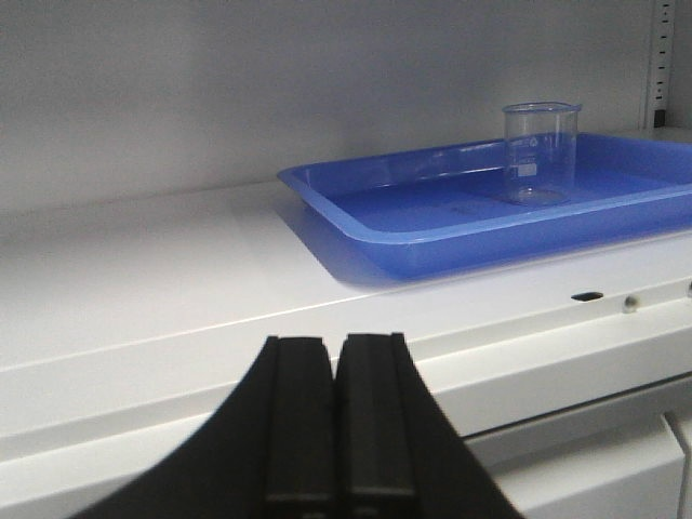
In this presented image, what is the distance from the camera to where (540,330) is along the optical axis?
9.84 inches

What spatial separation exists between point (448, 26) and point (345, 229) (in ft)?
1.415

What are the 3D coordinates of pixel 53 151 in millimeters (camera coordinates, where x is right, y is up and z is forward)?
(-286, 86, 549)

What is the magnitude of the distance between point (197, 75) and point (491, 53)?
0.356 metres

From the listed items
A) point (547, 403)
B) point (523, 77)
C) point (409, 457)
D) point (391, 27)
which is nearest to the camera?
point (409, 457)

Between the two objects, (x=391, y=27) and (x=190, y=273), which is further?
(x=391, y=27)

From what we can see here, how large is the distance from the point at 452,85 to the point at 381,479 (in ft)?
2.109

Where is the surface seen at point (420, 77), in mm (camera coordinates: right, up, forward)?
(104, 191, 643)

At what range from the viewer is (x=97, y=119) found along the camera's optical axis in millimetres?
553

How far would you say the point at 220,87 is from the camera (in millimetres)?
579

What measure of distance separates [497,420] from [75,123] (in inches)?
19.74

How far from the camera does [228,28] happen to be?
566 mm

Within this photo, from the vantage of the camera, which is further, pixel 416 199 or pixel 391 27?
pixel 391 27

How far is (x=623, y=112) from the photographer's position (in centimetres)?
74.0

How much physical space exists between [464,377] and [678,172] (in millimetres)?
339

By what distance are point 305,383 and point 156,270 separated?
0.954ft

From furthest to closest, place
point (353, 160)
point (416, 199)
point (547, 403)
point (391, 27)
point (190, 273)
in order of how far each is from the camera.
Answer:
1. point (391, 27)
2. point (353, 160)
3. point (416, 199)
4. point (190, 273)
5. point (547, 403)

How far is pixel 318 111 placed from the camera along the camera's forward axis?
0.618 meters

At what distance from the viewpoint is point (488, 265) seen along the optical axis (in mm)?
311

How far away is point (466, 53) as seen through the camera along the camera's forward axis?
2.141ft

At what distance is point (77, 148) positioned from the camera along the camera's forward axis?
55.4 cm

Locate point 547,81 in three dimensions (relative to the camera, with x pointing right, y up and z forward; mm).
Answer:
(277, 200, 695)

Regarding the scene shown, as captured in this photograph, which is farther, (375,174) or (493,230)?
(375,174)
